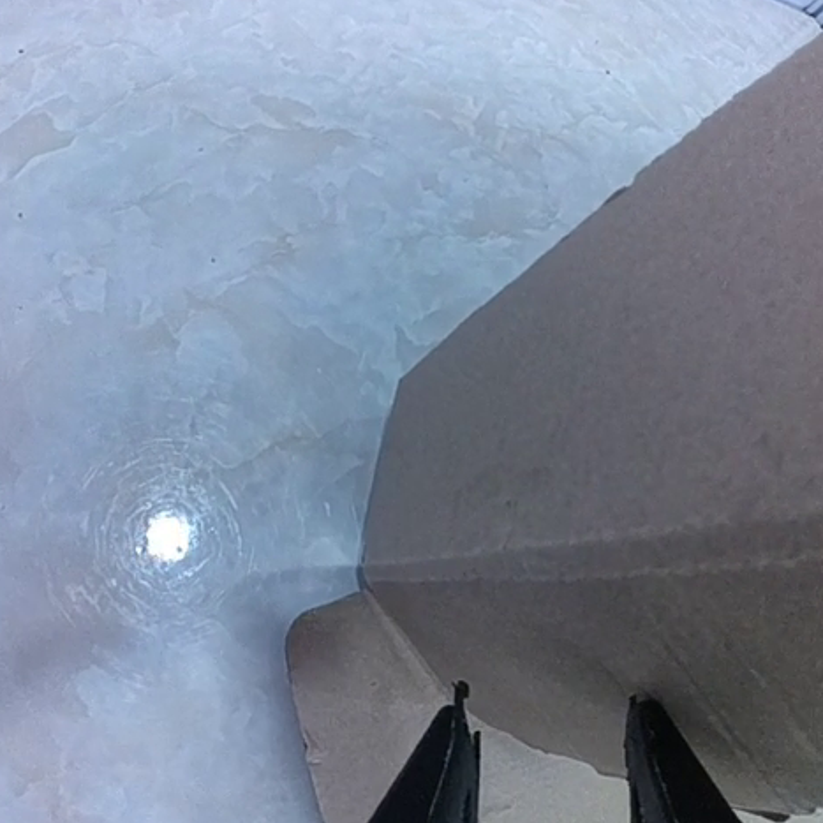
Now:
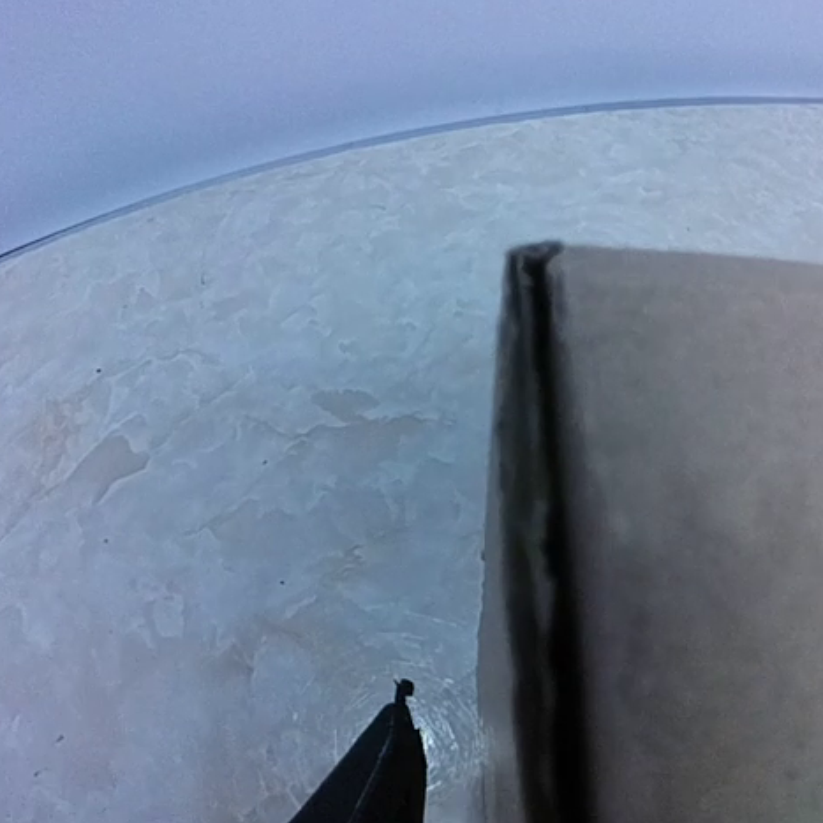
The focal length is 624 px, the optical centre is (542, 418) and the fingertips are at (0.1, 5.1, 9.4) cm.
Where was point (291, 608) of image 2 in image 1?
[221, 286]
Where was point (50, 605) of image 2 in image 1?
out of view
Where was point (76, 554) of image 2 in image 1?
out of view
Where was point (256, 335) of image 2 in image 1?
[197, 37]
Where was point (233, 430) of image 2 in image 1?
[168, 118]
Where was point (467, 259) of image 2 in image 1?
[406, 13]
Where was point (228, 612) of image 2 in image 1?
[154, 286]
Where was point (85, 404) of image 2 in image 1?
[3, 82]
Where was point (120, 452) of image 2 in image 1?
[42, 129]
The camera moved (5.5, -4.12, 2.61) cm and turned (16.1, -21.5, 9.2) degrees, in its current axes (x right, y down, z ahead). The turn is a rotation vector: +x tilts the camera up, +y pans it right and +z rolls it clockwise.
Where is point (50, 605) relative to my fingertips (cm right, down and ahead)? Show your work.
In image 1: out of view, so can't triangulate
Depth: about 18.5 cm
Right of the camera: about -19.5 cm
Down from the camera: about 7.4 cm
Offset = (right, down, depth) - fingertips = (-19.5, 7.4, 18.5) - (0.1, 5.1, 9.4) = (-19.6, 2.3, 9.1) cm
Between the fingers? no
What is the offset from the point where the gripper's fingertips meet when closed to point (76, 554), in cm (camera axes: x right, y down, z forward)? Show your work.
In image 1: out of view, so can't triangulate
Depth: about 19.9 cm
Right of the camera: about -18.9 cm
Down from the camera: about 5.5 cm
Offset = (right, down, depth) - fingertips = (-18.9, 5.5, 19.9) - (0.1, 5.1, 9.4) = (-19.0, 0.4, 10.5) cm
Between the fingers? no
